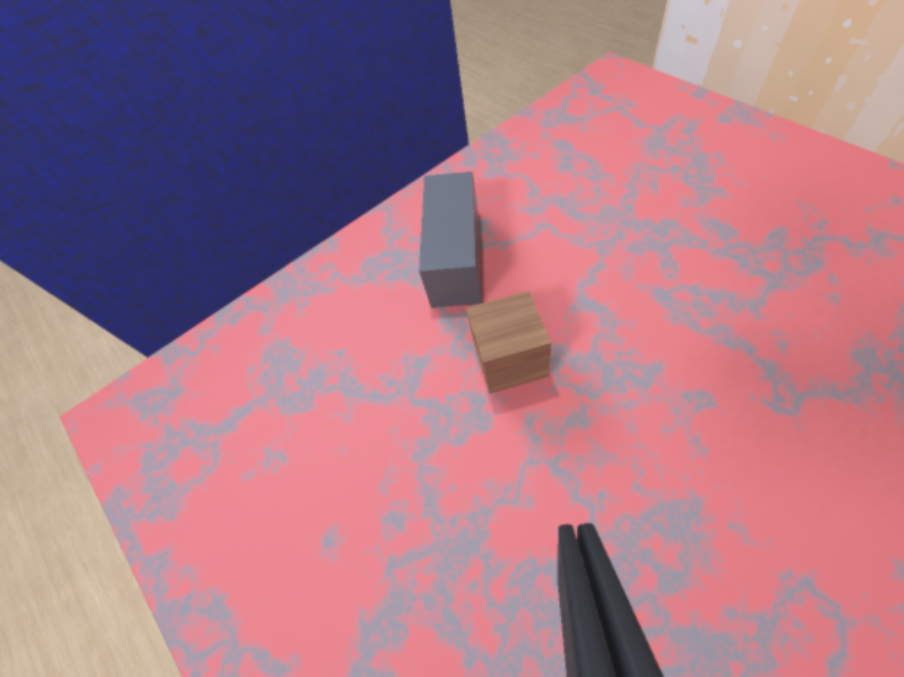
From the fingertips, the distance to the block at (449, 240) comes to 27 centimetres.
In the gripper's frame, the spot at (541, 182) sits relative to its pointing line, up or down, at 9 centimetres up.
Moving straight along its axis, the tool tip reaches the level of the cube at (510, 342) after 18 centimetres.
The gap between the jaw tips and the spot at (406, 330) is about 26 centimetres.
